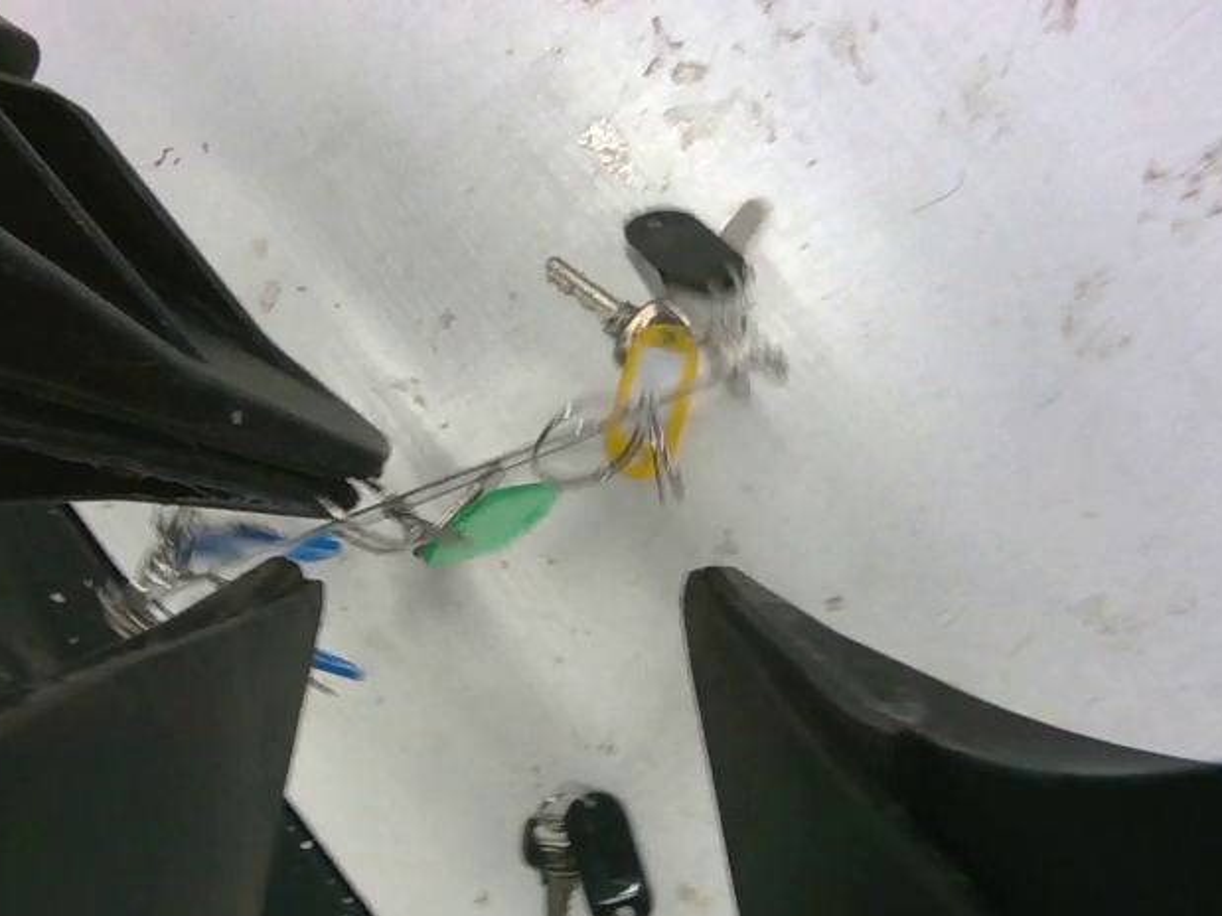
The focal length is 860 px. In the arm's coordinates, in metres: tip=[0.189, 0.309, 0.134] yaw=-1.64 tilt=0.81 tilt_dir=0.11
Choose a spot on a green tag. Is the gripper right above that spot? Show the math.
Green tag: pixel (494, 522)
Spot straight below the gripper: (582, 498)
Gap right in the image: about -0.029 m
Gap up in the image: about -0.008 m
Image right, in the arm's axes = (cos(yaw), sin(yaw)) = (cos(-1.64), sin(-1.64)) = (-0.069, -0.998)
Image up, in the arm's axes = (-sin(yaw), cos(yaw)) = (0.998, -0.069)
Move = gap right * image right + gap up * image up = -0.029 * (-0.069, -0.998) + (-0.008) * (0.998, -0.069) = (-0.006, 0.029) m
New position = tip + move = (0.189, 0.309) + (-0.006, 0.029) = (0.183, 0.338) m
Length of the move = sqrt((-0.006)^2 + 0.029^2) = 0.030 m
Lined up (within 0.02 m)? 0.030 >= 0.02, so no
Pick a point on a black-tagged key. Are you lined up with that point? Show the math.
Black-tagged key: pixel (697, 265)
Spot straight below the gripper: (582, 498)
Gap right in the image: about 0.036 m
Gap up in the image: about 0.073 m
Image right, in the arm's axes = (cos(yaw), sin(yaw)) = (cos(-1.64), sin(-1.64)) = (-0.069, -0.998)
Image up, in the arm's axes = (-sin(yaw), cos(yaw)) = (0.998, -0.069)
Move = gap right * image right + gap up * image up = 0.036 * (-0.069, -0.998) + 0.073 * (0.998, -0.069) = (0.070, -0.041) m
New position = tip + move = (0.189, 0.309) + (0.070, -0.041) = (0.259, 0.268) m
Length of the move = sqrt(0.070^2 + (-0.041)^2) = 0.081 m
Lined up (within 0.02 m)? 0.081 >= 0.02, so no
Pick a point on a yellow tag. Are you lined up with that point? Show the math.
Yellow tag: pixel (664, 356)
Spot straight below the gripper: (582, 498)
Gap right in the image: about 0.026 m
Gap up in the image: about 0.045 m
Image right, in the arm's axes = (cos(yaw), sin(yaw)) = (cos(-1.64), sin(-1.64)) = (-0.069, -0.998)
Image up, in the arm's axes = (-sin(yaw), cos(yaw)) = (0.998, -0.069)
Move = gap right * image right + gap up * image up = 0.026 * (-0.069, -0.998) + 0.045 * (0.998, -0.069) = (0.043, -0.029) m
New position = tip + move = (0.189, 0.309) + (0.043, -0.029) = (0.232, 0.280) m
Length of the move = sqrt(0.043^2 + (-0.029)^2) = 0.052 m
Lined up (within 0.02 m)? 0.052 >= 0.02, so no
